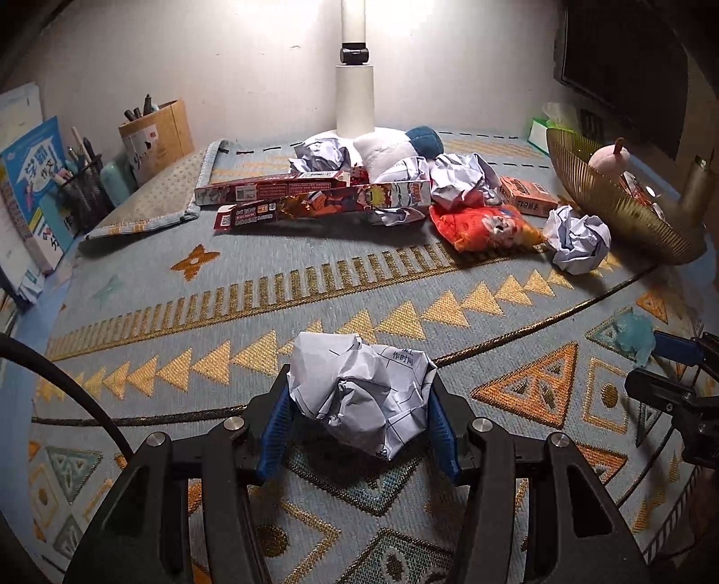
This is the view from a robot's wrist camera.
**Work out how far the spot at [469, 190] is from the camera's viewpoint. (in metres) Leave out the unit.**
0.183

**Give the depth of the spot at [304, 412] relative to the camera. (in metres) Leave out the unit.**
0.092

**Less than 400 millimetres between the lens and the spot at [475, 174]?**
yes

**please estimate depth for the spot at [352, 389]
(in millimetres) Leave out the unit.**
88

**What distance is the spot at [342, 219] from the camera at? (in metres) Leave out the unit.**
0.216

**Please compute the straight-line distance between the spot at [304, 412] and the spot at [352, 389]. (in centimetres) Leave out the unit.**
2.1

